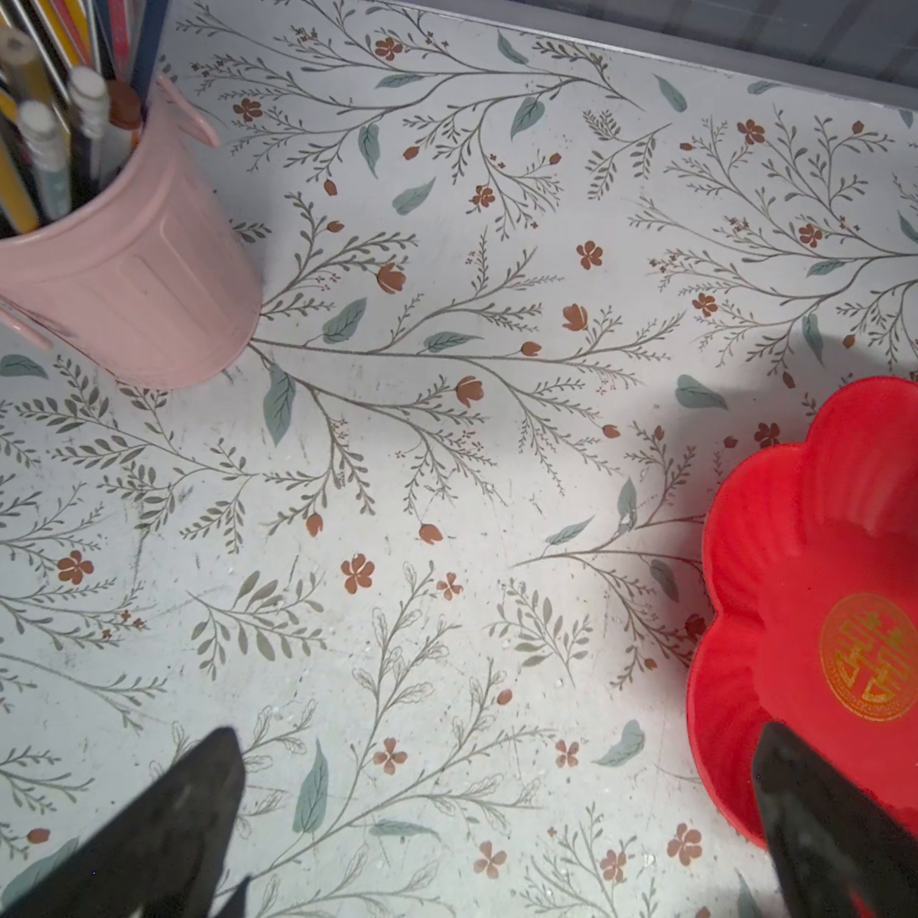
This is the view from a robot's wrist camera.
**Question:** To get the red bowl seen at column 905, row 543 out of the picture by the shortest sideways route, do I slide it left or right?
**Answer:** Right.

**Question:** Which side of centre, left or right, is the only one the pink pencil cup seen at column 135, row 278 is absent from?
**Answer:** Right.

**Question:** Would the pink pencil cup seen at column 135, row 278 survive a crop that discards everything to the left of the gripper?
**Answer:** No.

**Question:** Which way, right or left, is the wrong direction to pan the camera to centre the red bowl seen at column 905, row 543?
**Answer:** Left.

